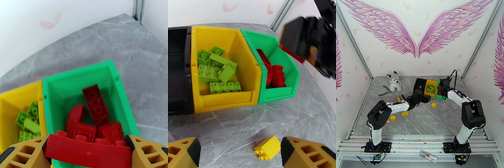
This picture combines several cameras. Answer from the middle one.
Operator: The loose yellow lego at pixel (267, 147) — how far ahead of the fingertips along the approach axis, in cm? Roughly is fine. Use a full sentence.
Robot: Projected onto the approach axis, the distance from the fingertips to the loose yellow lego at pixel (267, 147) comes to 5 cm.
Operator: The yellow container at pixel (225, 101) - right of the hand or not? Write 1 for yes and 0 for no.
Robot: 0
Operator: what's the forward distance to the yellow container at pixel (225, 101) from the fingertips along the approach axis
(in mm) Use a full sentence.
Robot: For the fingertips to be even with the yellow container at pixel (225, 101), the arm must advance 104 mm.
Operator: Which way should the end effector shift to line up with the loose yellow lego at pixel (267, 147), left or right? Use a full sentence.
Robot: Aligning the TCP with the loose yellow lego at pixel (267, 147) requires a shift to the right.
